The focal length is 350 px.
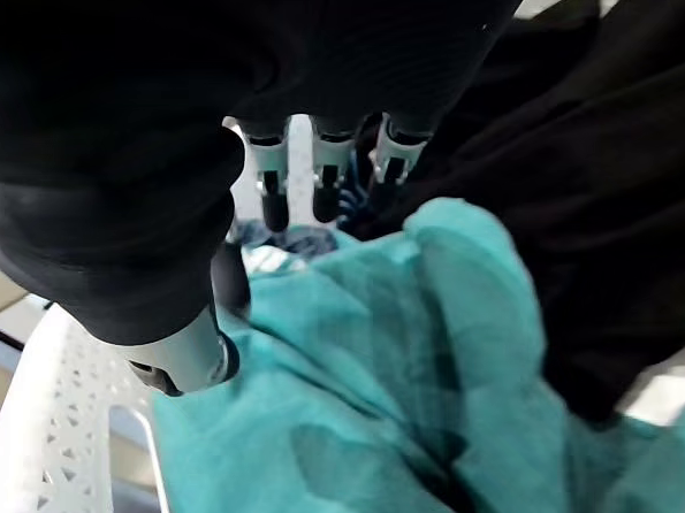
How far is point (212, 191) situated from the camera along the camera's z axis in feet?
0.200

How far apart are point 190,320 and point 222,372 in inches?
1.03

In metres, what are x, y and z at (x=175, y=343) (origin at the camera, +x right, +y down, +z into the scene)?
(-0.044, 0.023, 0.088)

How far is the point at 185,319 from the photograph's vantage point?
0.085 m

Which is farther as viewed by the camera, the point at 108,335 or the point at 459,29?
the point at 108,335

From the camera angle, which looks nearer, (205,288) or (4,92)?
(4,92)

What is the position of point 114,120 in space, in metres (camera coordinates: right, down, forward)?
(-0.033, -0.020, 0.049)

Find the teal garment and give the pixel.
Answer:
(427, 357)

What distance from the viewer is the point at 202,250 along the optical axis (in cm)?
6.9

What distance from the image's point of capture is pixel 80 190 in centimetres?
4.8

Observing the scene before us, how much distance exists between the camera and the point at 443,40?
59 millimetres

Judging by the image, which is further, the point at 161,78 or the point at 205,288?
the point at 205,288

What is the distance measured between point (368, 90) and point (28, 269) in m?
0.082

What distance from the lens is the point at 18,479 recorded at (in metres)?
0.079

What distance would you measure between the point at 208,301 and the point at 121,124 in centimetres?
5.3

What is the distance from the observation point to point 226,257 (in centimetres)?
14.6

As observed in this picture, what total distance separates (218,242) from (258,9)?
0.134 feet

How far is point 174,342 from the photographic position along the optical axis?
0.088 metres
